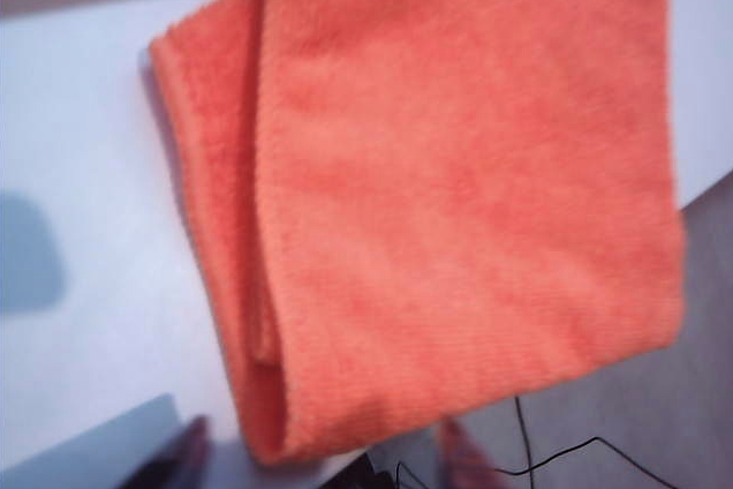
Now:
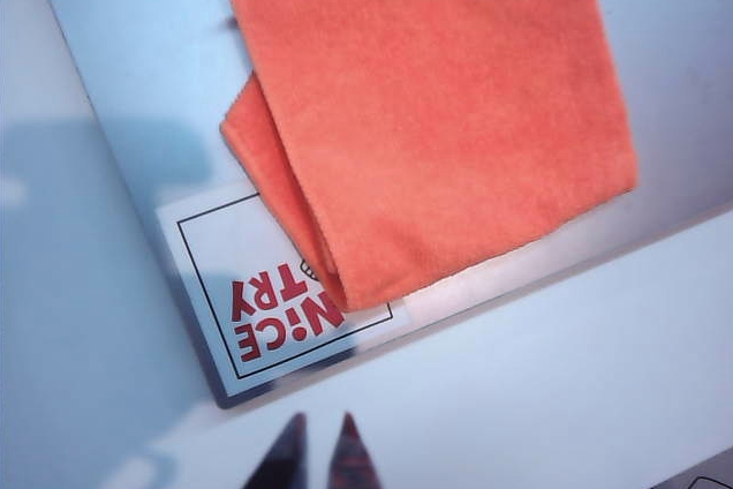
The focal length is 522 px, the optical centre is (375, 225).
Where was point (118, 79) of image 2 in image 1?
out of view
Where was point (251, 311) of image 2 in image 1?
out of view
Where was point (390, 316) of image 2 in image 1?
out of view
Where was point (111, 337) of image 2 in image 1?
out of view
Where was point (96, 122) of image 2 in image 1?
out of view
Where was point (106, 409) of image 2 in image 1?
out of view
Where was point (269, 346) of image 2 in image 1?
out of view
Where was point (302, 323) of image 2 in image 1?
out of view
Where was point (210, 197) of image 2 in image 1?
out of view
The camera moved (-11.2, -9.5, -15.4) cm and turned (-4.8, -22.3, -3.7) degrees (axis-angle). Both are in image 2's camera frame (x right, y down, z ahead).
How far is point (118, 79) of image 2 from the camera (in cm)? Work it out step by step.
Match in image 1: out of view, so can't triangulate
Depth by eye ≈ 22.9 cm
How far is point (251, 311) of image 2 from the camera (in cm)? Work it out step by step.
Match in image 1: out of view, so can't triangulate
Depth by eye ≈ 24.1 cm
